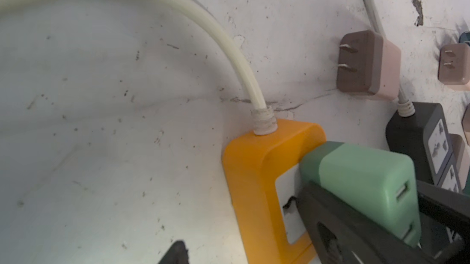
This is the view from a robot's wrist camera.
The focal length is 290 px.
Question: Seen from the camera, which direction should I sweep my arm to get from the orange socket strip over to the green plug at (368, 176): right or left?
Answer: right

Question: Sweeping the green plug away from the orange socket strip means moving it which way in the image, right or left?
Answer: right

